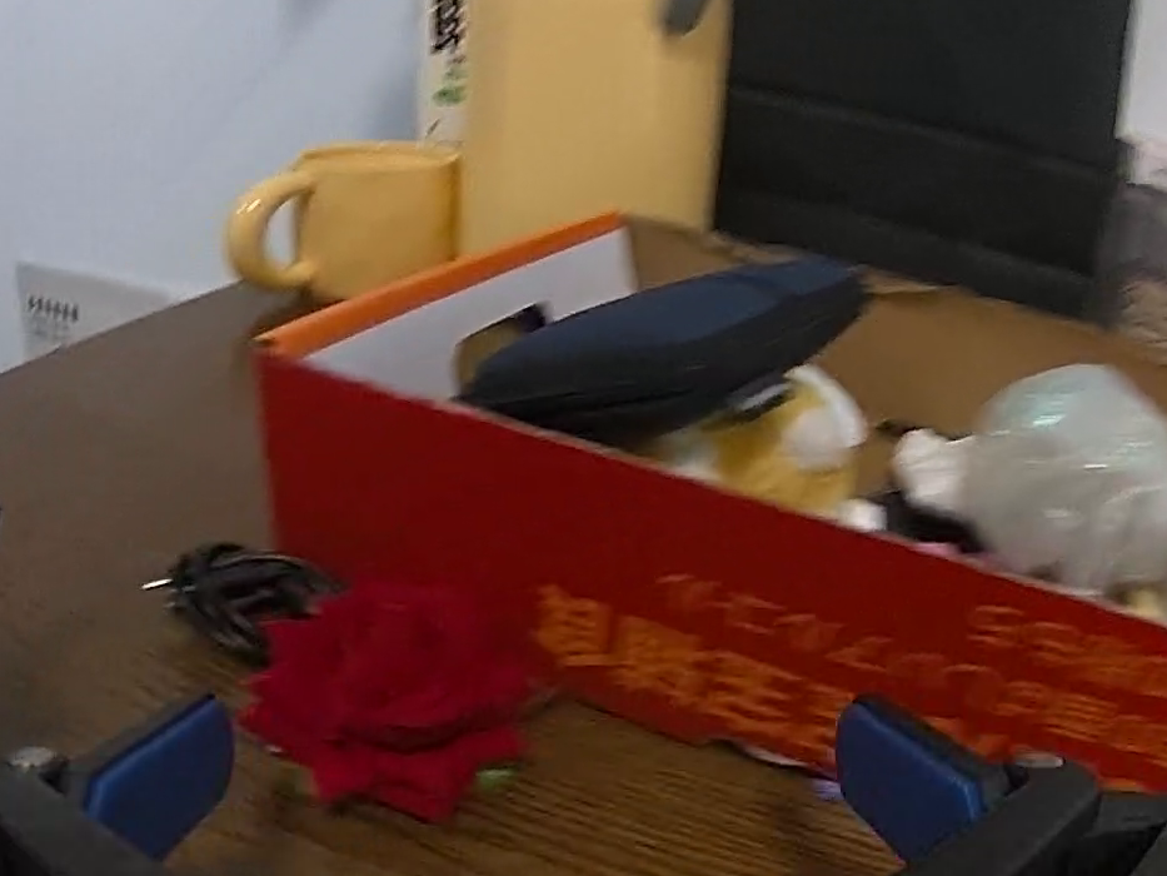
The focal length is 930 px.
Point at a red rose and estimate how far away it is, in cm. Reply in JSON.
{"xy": [399, 700], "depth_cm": 18.4}
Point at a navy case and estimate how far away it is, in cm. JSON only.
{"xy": [661, 343], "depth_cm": 21.3}
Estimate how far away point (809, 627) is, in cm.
18.1
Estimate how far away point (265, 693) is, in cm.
19.0
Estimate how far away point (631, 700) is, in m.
0.215
